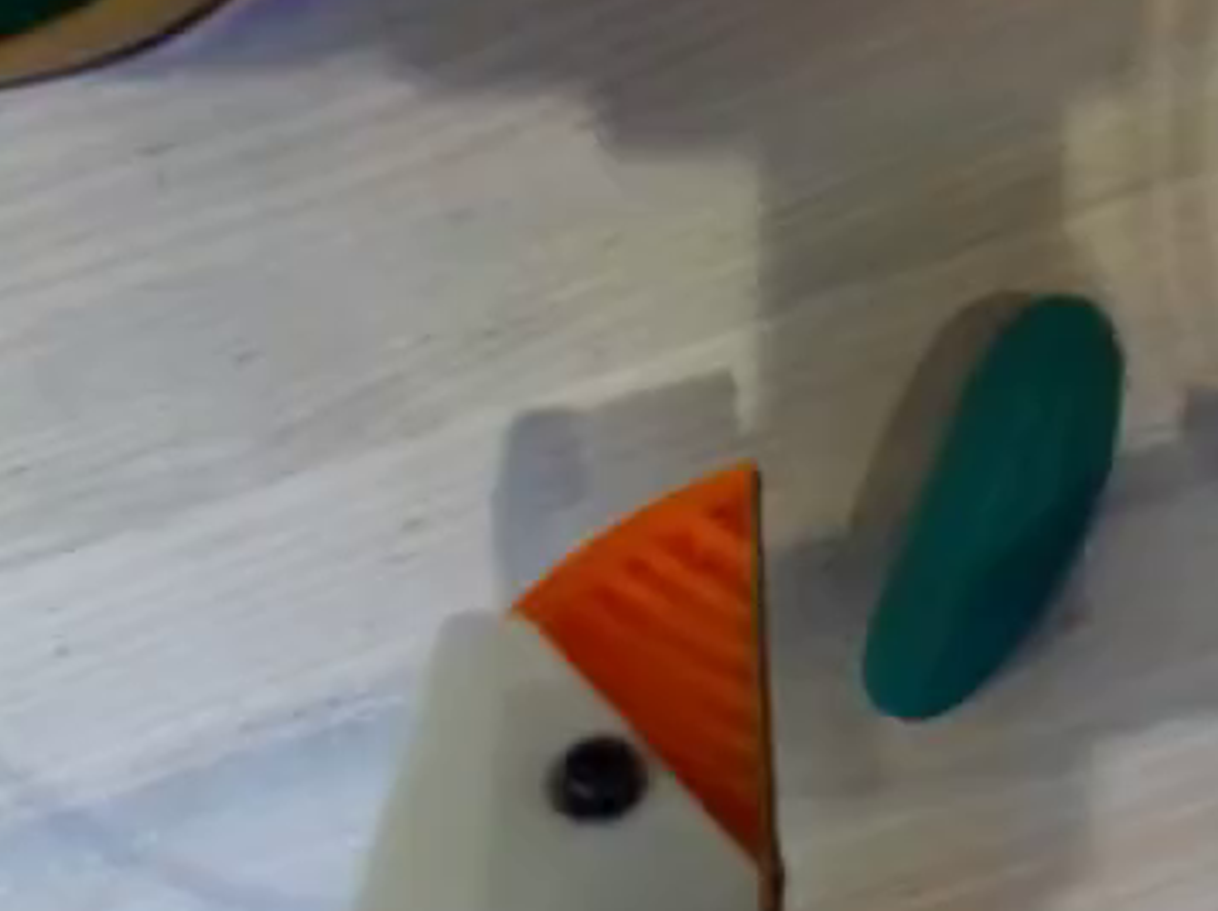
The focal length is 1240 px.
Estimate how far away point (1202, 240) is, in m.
0.248
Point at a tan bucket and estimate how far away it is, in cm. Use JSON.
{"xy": [42, 49], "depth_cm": 13.3}
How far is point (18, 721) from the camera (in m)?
0.255
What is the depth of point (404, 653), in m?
0.258
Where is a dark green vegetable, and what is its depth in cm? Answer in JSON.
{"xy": [994, 540], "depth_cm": 23.4}
